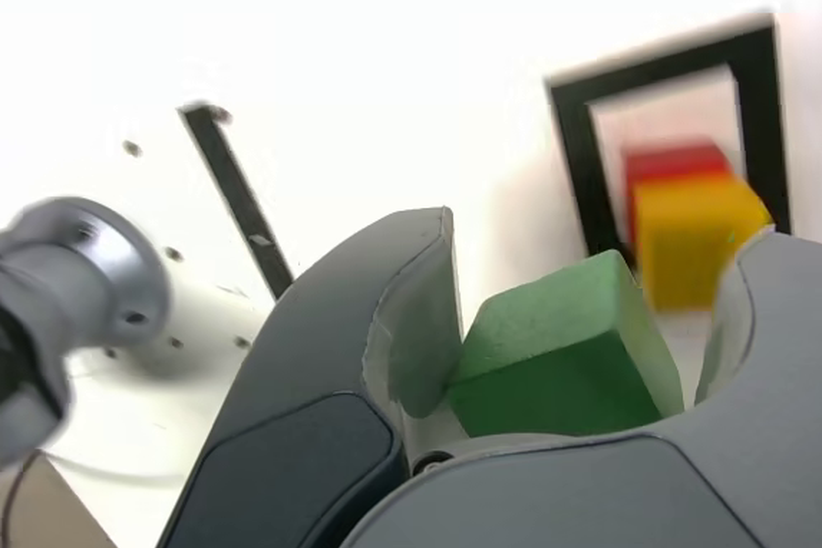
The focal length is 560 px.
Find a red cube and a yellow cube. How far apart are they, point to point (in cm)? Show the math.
Red cube: pixel (674, 158), depth ≈ 24.0 cm
Yellow cube: pixel (696, 221), depth ≈ 19.4 cm
Gap in the image plane ≈ 3.3 cm
Depth gap = 24.0 - 19.4 = 4.6 cm
Straight-line distance = √(gap in the image plane² + depth gap²) = √(3.3² + 4.6²) = 5.7 cm
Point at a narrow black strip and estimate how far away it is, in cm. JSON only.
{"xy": [218, 157], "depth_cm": 30.9}
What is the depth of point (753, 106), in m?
0.247
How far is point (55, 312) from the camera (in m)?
0.304
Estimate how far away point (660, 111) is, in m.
0.256
